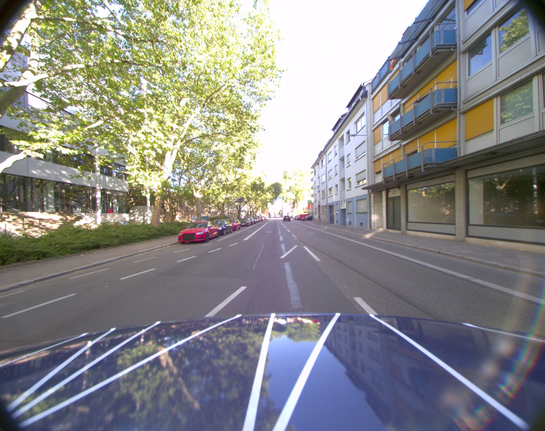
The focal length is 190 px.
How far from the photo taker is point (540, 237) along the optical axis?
6.37 m

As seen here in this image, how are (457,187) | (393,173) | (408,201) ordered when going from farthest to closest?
1. (408,201)
2. (393,173)
3. (457,187)

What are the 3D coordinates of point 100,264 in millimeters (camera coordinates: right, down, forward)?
(-6741, 1806, 7444)

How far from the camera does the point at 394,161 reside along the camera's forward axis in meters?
11.5

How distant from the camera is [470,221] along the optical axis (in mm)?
8744

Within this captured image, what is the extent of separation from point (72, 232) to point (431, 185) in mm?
19175

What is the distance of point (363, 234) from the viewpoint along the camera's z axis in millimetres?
15302

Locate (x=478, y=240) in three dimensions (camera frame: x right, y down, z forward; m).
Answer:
(8.94, 0.99, 8.35)

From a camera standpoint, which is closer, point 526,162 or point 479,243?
point 526,162

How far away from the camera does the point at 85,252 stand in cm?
878

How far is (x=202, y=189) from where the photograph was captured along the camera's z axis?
25443 millimetres

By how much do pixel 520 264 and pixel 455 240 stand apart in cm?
399

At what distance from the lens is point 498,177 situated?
7813mm

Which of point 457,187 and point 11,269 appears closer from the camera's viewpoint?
point 11,269

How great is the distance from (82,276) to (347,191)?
23368 mm

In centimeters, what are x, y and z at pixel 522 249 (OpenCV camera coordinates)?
(886, 114, 680)

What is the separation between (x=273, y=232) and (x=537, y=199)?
1884 centimetres

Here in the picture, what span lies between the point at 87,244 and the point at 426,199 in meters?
19.4

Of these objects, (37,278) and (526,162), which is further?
(526,162)

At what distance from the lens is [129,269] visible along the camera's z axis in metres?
6.86

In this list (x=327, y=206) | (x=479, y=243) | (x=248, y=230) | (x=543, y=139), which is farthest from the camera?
(x=327, y=206)

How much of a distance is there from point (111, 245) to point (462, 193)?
1759cm

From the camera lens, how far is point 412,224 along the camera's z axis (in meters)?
12.3
